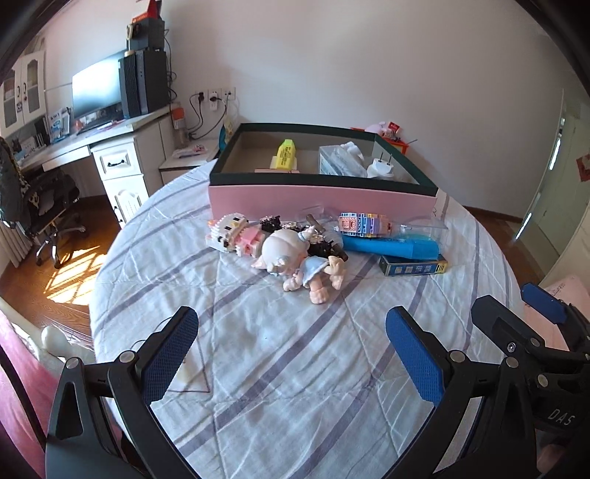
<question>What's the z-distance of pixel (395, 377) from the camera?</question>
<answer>~130 mm</answer>
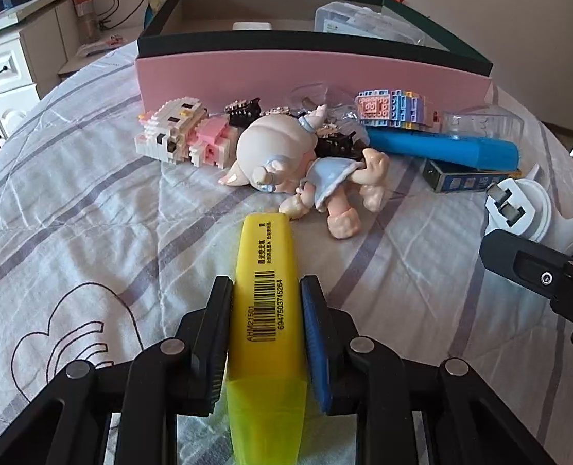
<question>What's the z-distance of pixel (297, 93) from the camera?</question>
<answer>~195 mm</answer>
